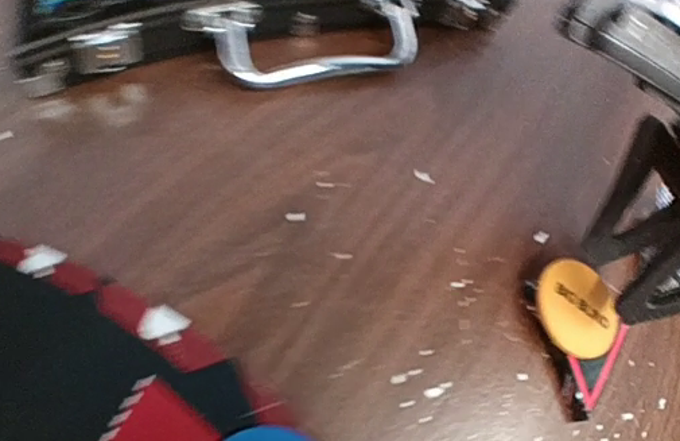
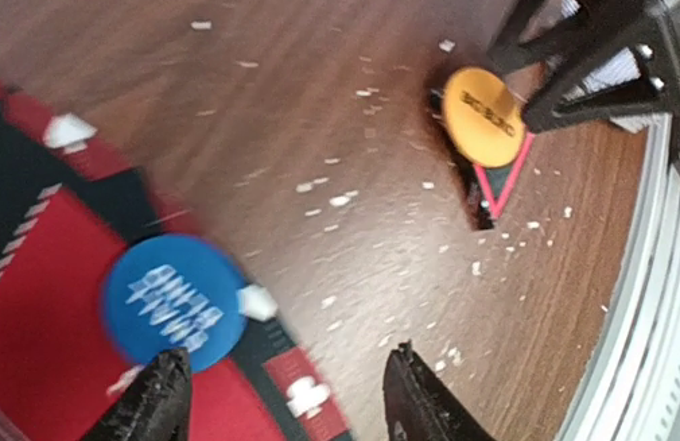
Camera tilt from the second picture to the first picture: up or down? up
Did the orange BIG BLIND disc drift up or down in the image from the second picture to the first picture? down
